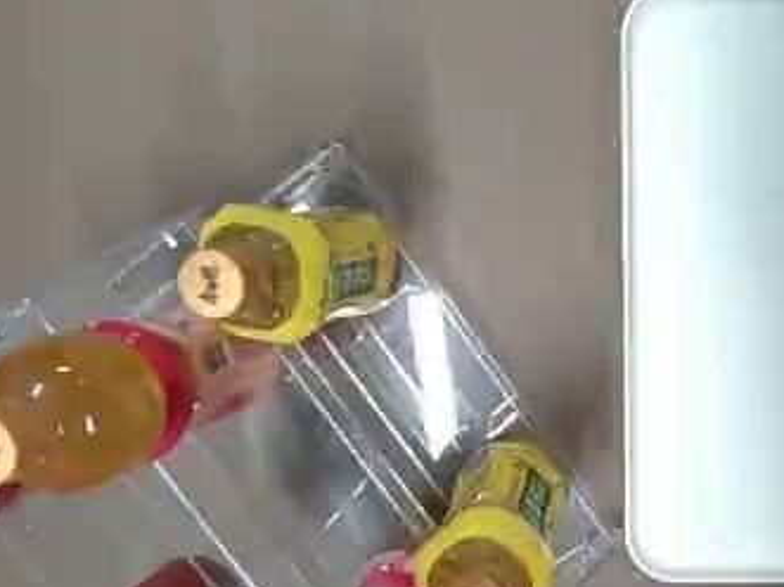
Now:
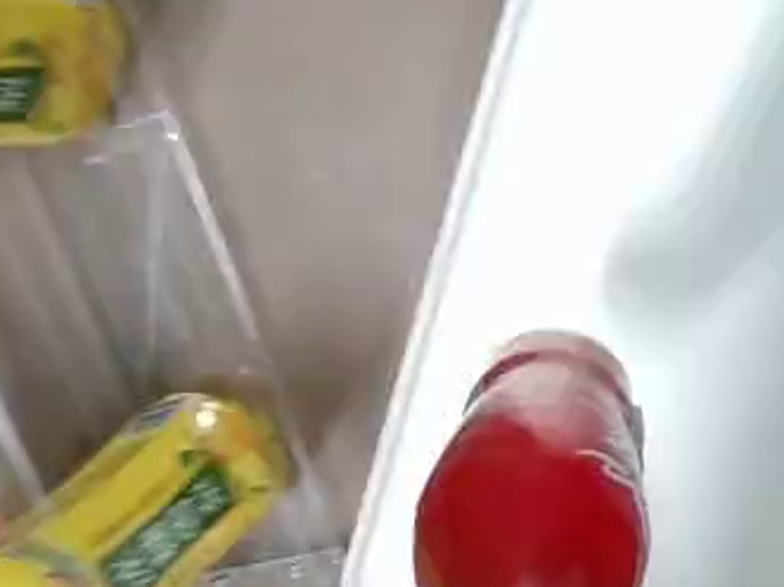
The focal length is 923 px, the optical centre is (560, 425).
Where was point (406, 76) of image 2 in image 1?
[568, 197]
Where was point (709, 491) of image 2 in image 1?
out of view
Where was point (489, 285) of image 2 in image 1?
[657, 305]
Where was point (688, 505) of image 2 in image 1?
out of view
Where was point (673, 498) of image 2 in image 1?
out of view
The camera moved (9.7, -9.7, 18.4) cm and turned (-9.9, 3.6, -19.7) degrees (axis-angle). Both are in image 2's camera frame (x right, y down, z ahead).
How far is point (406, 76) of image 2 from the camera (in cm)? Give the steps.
Match in image 1: (568, 197)
Lens distortion: small
With the camera's turn undone = (568, 197) rotated by (9.9, -3.6, 19.7) degrees = (619, 29)
Shift in x = 619 - 406 = 213 px
Pixels from centre = 619 - 560 = 59 px
Depth = (focal length * move right - pixels from centre * move ahead) / shift = (923 * 9.7 - 59 * 18.4) / 213 = (8953.1 - 1085.6) / 213 = 7867.5 / 213 = 36.9 cm
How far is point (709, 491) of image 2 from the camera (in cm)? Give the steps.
Match in image 1: out of view, so can't triangulate
Depth by eye ≈ 41.6 cm
